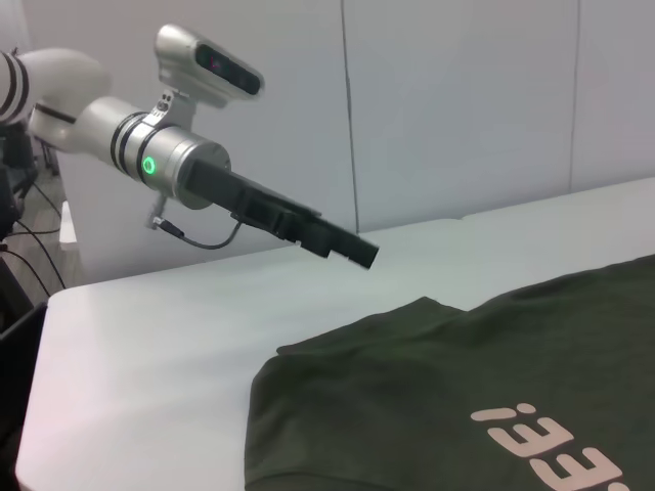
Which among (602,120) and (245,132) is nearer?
(245,132)

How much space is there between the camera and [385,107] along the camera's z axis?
0.92m

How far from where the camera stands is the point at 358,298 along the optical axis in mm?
725

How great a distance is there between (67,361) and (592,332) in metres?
0.52

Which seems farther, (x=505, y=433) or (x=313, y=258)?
(x=313, y=258)

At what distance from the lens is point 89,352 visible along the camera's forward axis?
0.65 meters

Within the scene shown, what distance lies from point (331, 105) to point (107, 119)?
1.383ft

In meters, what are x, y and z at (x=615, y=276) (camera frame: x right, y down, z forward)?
(0.322, 0.032, 0.714)

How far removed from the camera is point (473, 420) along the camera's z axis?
0.47 metres

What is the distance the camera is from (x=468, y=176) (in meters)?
1.00

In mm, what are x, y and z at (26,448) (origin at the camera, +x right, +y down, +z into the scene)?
(-244, 159, 496)

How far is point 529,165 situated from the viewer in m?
1.03

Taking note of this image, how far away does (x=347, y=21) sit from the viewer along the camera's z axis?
864 millimetres

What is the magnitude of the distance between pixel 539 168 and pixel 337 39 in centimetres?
40.9

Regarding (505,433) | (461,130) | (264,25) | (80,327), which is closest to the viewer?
(505,433)

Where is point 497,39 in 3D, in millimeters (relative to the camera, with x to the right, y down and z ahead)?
(247, -314, 939)

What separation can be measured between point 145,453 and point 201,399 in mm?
80

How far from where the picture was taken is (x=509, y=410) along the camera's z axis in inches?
19.02

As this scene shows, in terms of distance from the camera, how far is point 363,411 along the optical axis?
0.49 meters

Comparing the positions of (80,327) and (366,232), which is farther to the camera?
(366,232)

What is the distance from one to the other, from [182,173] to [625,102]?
0.84 meters

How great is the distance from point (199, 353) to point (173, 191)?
20.1cm

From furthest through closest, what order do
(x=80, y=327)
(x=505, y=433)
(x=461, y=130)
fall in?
1. (x=461, y=130)
2. (x=80, y=327)
3. (x=505, y=433)
